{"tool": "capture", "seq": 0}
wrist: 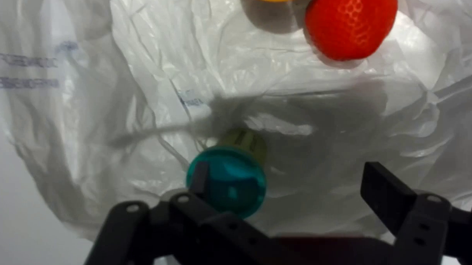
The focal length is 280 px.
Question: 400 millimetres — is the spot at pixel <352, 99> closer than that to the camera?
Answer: Yes

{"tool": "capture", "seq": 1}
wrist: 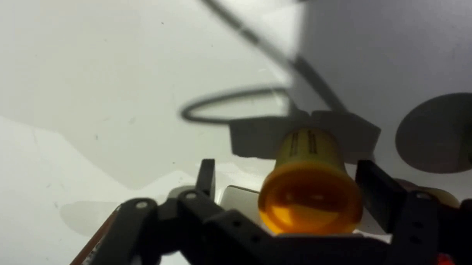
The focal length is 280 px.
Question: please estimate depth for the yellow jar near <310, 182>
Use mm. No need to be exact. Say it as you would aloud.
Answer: One hundred forty-three millimetres

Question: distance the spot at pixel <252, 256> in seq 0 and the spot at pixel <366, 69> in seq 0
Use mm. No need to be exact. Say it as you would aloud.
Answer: One hundred forty-eight millimetres

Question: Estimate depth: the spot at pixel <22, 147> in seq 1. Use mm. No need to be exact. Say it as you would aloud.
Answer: Two hundred fifty-four millimetres

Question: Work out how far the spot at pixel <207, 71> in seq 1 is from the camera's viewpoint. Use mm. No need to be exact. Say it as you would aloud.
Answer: One hundred seventy-seven millimetres

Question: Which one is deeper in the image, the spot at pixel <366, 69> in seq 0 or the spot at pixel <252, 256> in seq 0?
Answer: The spot at pixel <366, 69> in seq 0

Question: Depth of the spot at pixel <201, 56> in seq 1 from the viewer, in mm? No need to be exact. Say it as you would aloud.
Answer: One hundred seventy-three millimetres

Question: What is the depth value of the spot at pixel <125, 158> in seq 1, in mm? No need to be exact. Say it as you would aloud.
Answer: Two hundred thirty-two millimetres

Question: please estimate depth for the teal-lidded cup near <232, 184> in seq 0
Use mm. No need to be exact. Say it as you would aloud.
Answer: One hundred seventy-six millimetres

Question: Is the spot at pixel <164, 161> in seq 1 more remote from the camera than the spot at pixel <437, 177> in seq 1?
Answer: Yes

